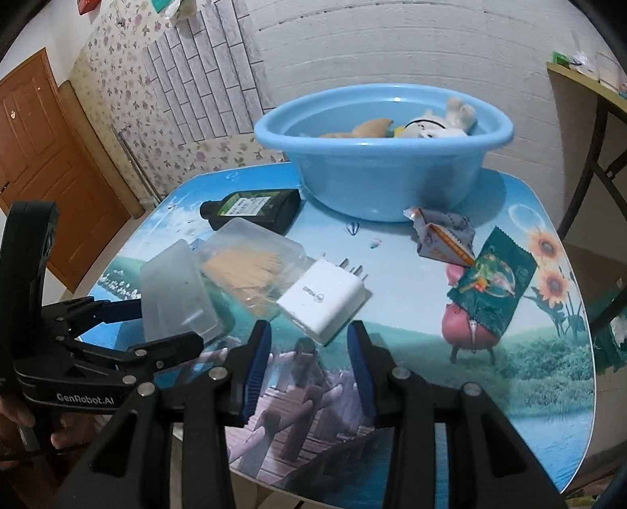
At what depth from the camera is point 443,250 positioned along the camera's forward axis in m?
0.167

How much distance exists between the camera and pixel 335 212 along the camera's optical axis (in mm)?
244

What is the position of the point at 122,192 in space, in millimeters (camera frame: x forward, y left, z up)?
(1539, 1569, 529)

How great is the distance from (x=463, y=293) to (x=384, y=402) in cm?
11.7

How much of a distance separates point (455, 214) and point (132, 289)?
1.117 feet

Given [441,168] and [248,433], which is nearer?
[248,433]

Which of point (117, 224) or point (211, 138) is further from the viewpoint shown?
point (117, 224)

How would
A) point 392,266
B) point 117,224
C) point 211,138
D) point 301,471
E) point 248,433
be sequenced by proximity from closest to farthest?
point 301,471
point 248,433
point 392,266
point 211,138
point 117,224

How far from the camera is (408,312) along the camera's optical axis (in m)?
0.155

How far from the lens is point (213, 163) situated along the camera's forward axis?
42.83 inches

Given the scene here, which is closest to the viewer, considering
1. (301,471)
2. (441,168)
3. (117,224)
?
(301,471)

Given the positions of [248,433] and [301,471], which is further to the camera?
[248,433]

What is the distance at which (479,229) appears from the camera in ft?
0.626

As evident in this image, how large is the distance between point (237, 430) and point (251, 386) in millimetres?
78

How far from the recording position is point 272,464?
0.331 feet

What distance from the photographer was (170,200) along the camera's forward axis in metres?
0.386

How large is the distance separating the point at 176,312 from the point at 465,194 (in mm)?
260

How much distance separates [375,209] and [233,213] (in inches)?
5.54

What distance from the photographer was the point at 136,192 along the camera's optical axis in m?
1.595

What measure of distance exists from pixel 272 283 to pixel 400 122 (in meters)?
0.274

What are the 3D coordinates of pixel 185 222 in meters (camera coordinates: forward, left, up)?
(0.308, 0.178, 0.046)

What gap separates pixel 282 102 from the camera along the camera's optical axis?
738mm

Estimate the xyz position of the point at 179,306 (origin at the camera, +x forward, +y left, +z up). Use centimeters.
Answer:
(15.7, 9.8, -3.8)
